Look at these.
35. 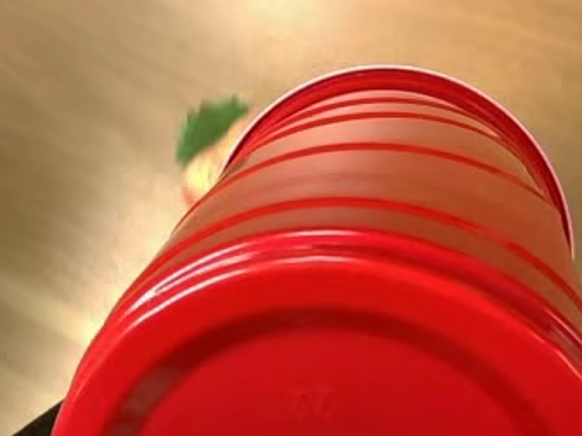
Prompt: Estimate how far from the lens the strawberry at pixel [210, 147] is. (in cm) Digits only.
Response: 28.2

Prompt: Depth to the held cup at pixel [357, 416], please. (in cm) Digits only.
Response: 6.9

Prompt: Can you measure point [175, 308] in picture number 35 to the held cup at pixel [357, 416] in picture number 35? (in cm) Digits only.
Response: 2.1

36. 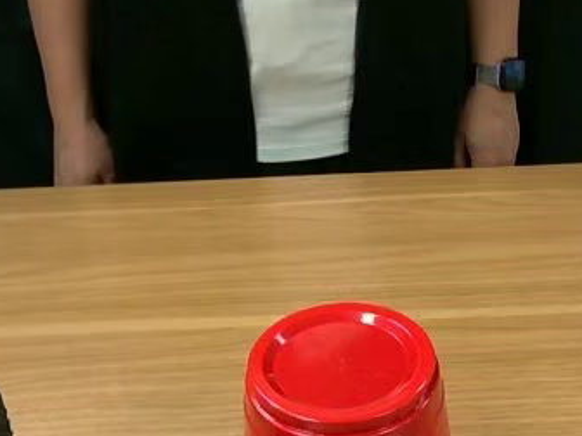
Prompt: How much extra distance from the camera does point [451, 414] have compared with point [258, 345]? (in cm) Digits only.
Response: 12.2

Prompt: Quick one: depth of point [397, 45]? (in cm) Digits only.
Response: 65.3

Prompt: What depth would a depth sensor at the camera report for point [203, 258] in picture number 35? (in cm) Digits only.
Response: 6.9

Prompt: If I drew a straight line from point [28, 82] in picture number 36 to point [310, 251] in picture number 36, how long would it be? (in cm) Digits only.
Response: 48.3

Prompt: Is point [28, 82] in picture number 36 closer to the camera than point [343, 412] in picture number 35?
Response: No

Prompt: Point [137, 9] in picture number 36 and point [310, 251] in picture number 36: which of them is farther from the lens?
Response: point [137, 9] in picture number 36

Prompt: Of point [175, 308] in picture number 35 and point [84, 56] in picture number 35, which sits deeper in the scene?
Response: point [84, 56] in picture number 35

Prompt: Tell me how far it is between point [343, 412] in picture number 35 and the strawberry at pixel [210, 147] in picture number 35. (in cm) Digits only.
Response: 22.3

